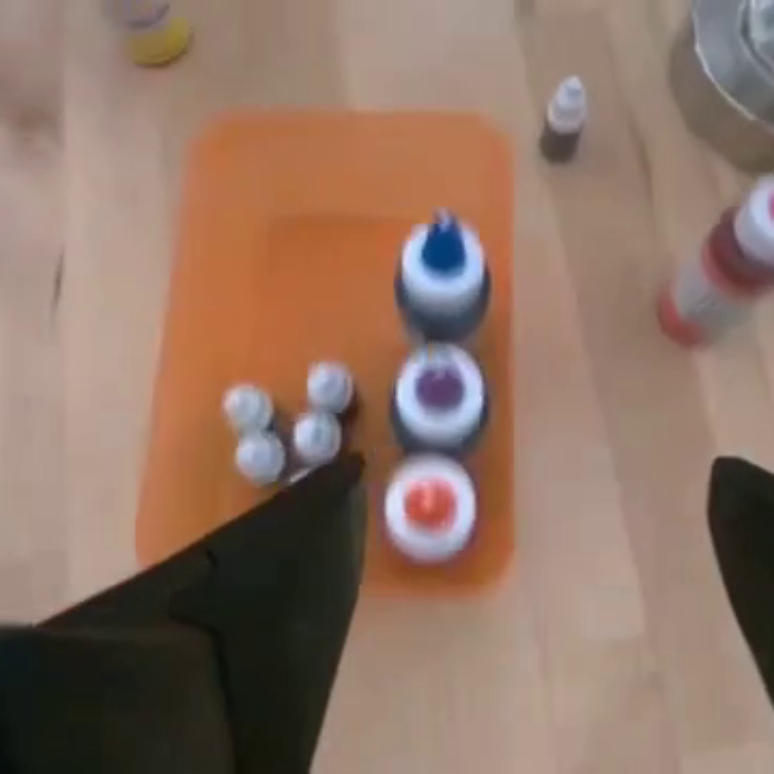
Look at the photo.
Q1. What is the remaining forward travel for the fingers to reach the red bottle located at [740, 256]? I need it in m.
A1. approximately 0.162 m

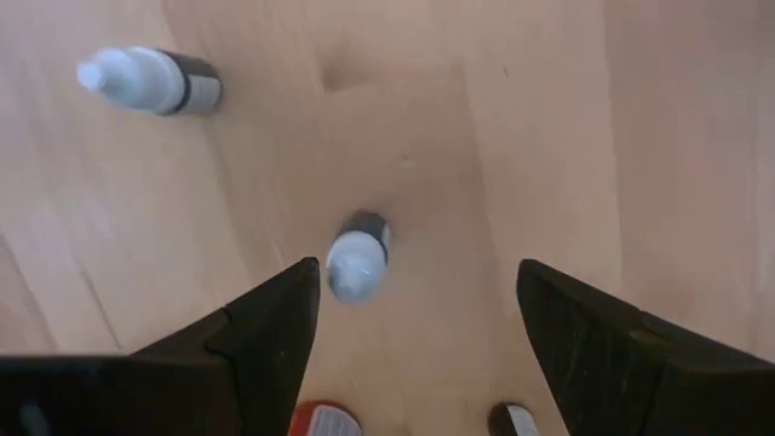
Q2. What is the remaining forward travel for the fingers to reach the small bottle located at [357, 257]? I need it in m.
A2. approximately 0.006 m

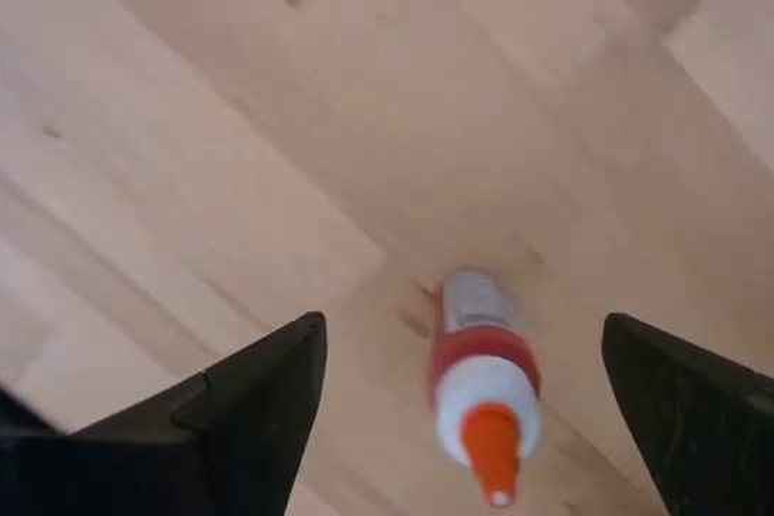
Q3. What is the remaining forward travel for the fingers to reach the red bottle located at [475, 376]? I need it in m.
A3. approximately 0.016 m

